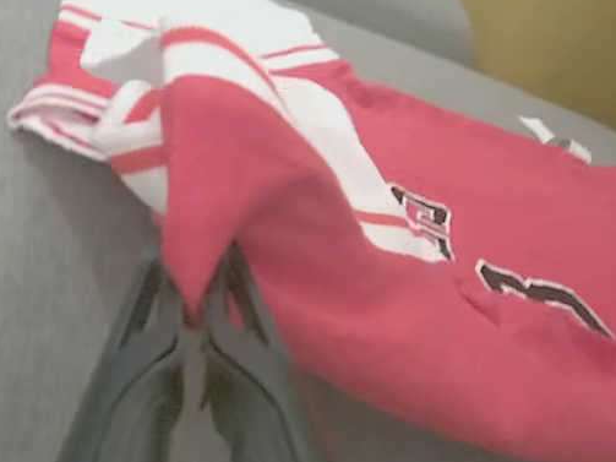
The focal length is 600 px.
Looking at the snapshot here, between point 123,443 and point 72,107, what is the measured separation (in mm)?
177

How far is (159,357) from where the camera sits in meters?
0.075

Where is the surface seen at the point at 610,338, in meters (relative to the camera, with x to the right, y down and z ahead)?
(0.131, 0.047, 0.294)

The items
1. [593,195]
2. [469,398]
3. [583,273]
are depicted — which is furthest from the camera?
[593,195]

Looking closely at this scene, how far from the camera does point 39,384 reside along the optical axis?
0.541ft

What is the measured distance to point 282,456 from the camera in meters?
0.067

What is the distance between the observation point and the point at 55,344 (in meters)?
0.174

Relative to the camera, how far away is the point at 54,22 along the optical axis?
0.861ft

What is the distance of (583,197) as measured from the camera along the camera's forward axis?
420mm

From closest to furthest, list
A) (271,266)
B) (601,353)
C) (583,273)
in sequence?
(271,266) < (601,353) < (583,273)

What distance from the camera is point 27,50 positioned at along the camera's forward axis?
0.241 meters

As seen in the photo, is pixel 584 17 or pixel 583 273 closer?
pixel 583 273

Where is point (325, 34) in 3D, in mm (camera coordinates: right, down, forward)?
(12, -138, 426)

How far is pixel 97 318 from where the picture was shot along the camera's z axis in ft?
0.610

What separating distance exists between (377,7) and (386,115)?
338 mm

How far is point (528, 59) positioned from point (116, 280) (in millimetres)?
683

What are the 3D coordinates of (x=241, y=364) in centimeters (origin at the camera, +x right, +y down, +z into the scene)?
(-0.9, 1.7, 7.7)

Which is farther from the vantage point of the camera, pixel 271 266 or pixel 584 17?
pixel 584 17

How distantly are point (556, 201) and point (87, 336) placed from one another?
0.310 metres

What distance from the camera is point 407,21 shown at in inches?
26.73

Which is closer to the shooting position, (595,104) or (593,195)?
(593,195)

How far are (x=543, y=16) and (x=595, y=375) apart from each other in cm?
58.1
